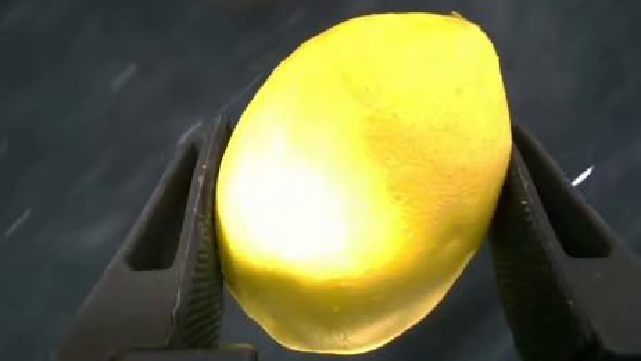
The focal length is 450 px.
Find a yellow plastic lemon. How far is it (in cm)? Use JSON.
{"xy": [364, 164], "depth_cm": 8.1}
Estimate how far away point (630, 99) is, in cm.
27.5
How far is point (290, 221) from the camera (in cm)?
8.4
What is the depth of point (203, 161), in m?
0.103
